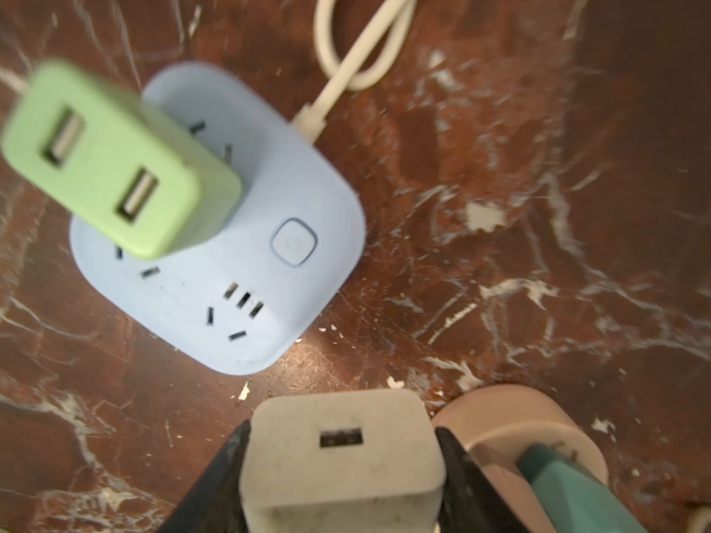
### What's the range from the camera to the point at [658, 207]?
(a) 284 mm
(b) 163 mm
(b) 163 mm

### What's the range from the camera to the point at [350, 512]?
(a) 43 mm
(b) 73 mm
(b) 73 mm

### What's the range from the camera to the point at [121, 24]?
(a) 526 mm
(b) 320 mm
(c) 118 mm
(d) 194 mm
(c) 118 mm

